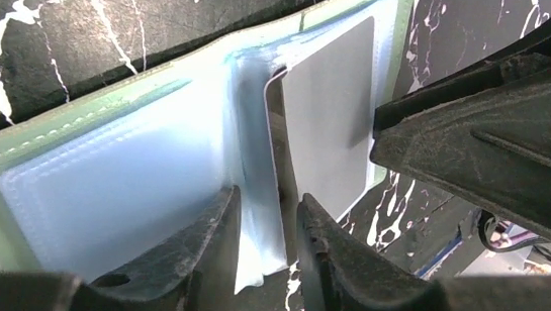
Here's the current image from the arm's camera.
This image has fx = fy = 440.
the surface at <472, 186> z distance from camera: 16 centimeters
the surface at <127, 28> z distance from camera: 10 centimeters
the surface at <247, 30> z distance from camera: 12 centimeters
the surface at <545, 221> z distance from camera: 15 centimeters
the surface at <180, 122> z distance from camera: 12 centimeters
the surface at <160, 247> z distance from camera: 9 centimeters
